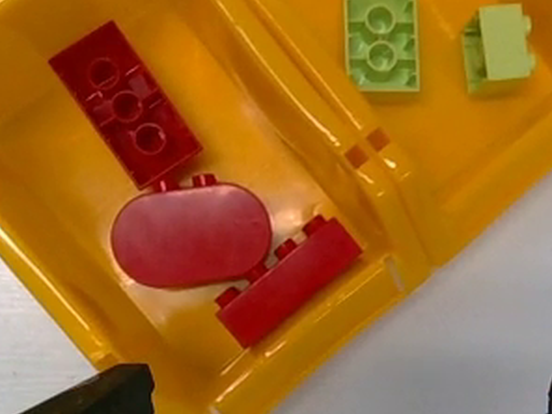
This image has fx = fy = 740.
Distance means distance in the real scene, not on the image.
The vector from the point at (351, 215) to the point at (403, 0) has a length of 10 cm.
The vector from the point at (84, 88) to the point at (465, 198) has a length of 16 cm.
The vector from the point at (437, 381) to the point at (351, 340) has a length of 5 cm.
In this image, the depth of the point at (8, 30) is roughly 28 cm.
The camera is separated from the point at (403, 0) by 33 cm.
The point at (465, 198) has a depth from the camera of 29 cm.
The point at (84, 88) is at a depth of 32 cm.
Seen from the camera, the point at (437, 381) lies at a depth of 33 cm.
